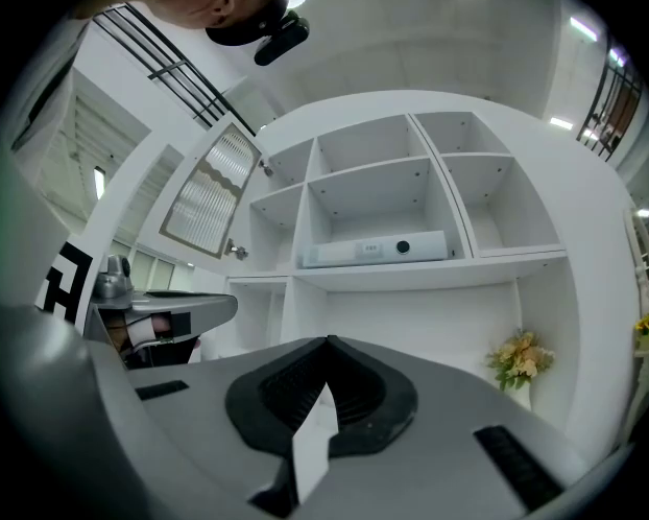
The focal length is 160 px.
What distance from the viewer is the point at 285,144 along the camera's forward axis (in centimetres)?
132.0

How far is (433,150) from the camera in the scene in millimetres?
354

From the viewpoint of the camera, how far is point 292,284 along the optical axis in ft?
1.28

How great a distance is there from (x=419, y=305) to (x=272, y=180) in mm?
861

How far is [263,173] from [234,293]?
57.3 centimetres

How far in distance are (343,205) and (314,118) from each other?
152.1 centimetres

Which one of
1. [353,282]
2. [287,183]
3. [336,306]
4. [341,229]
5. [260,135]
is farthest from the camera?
[260,135]

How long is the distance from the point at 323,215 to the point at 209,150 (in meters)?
0.51

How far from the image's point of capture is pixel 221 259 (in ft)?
1.62

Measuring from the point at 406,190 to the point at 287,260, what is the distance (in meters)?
0.57

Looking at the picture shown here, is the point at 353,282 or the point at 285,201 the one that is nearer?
the point at 353,282

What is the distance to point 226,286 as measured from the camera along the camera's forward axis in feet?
1.64

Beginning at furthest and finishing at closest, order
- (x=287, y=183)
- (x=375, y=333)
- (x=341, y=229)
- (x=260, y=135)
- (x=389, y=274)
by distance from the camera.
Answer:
1. (x=260, y=135)
2. (x=287, y=183)
3. (x=341, y=229)
4. (x=375, y=333)
5. (x=389, y=274)

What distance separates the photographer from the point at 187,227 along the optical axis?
38.9 cm

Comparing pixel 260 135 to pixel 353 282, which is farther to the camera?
pixel 260 135

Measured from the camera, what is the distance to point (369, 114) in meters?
1.00

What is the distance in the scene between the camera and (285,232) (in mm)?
805

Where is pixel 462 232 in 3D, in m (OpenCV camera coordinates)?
(0.287, -0.057, 0.265)

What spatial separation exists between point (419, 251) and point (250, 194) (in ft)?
2.19

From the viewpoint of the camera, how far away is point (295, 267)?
1.320ft

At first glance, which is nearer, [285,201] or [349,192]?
[349,192]

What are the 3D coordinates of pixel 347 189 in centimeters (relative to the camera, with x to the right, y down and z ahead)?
(8.1, -24.4, 51.6)

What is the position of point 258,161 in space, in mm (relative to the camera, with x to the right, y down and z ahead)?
(-320, -474, 659)
